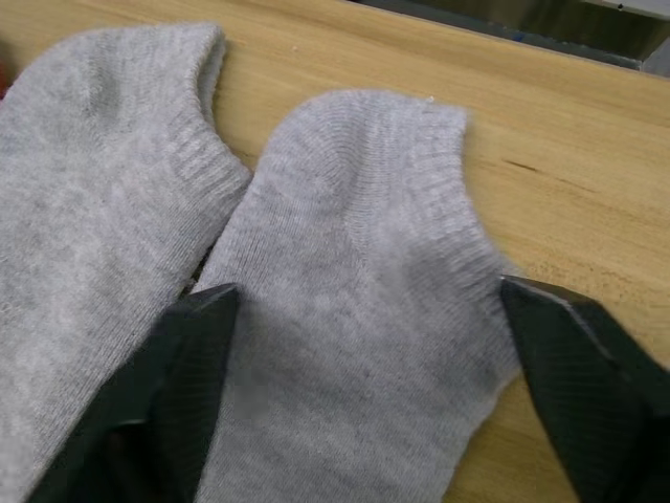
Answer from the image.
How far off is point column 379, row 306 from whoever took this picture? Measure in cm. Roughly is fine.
10 centimetres
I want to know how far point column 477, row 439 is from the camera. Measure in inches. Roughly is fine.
4 inches
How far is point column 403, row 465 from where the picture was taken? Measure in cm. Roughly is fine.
10 centimetres
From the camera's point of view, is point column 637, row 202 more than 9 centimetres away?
yep
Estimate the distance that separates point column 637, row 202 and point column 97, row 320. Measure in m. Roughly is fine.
0.16 metres
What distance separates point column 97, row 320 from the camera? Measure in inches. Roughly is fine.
4 inches
